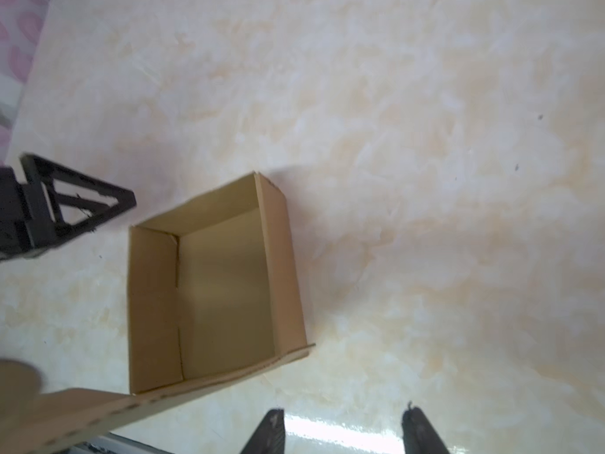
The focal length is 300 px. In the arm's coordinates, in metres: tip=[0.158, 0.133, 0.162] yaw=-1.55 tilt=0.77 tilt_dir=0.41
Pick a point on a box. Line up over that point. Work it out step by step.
Box: pixel (218, 289)
Where the gripper would land: (409, 370)
Error right in the image ≈ -0.195 m
Error up in the image ≈ 0.068 m
Image right, in the arm's axes = (cos(yaw), sin(yaw)) = (cos(-1.55), sin(-1.55)) = (0.021, -1.000)
Image up, in the arm's axes = (-sin(yaw), cos(yaw)) = (1.000, 0.021)
Move = error right · image right + error up · image up = -0.195 · (0.021, -1.000) + 0.068 · (1.000, 0.021) = (0.064, 0.196) m
Goal = tip + move = (0.158, 0.133) + (0.064, 0.196) = (0.222, 0.329) m
Distance to move = √(0.064² + 0.196²) = 0.206 m
Lined up before the move (within 0.02 m)? 0.206 ≥ 0.02, so no
